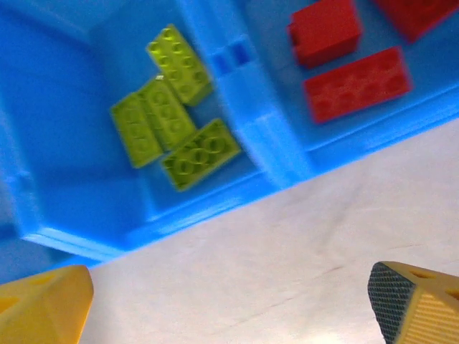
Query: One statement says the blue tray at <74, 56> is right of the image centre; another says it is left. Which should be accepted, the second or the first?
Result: The second
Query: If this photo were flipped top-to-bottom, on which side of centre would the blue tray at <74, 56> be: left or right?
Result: Left
